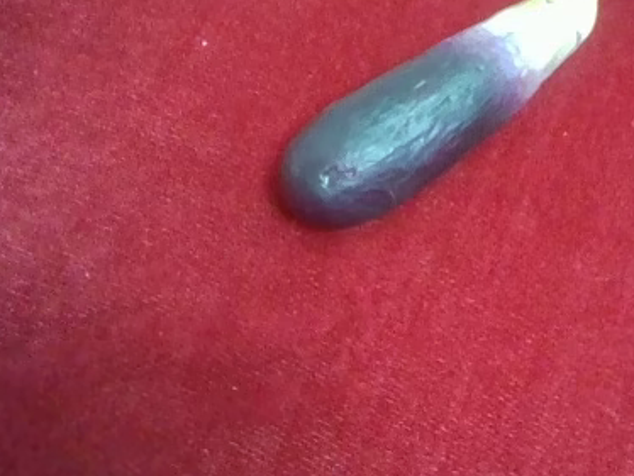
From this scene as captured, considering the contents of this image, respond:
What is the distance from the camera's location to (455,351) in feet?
1.199

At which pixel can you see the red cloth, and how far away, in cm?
(48, 280), 38.9 cm

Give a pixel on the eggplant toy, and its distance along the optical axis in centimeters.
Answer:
(431, 119), 36.3 centimeters

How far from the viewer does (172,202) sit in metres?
0.400

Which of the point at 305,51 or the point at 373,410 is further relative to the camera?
the point at 305,51

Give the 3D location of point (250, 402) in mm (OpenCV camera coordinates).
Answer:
(-23, 56, 364)

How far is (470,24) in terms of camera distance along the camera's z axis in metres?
0.427

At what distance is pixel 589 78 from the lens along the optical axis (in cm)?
41.0

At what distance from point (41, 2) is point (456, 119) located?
0.191 metres

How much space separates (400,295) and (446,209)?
0.039m

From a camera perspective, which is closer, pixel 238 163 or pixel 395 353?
pixel 395 353

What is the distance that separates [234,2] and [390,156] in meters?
0.123

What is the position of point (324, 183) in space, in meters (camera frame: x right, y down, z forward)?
(0.003, -0.019, 0.360)

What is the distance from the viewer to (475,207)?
1.276ft

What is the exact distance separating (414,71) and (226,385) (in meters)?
0.130

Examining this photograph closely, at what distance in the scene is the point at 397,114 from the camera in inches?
14.26

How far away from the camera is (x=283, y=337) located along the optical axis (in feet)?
1.223

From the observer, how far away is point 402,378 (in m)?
0.363
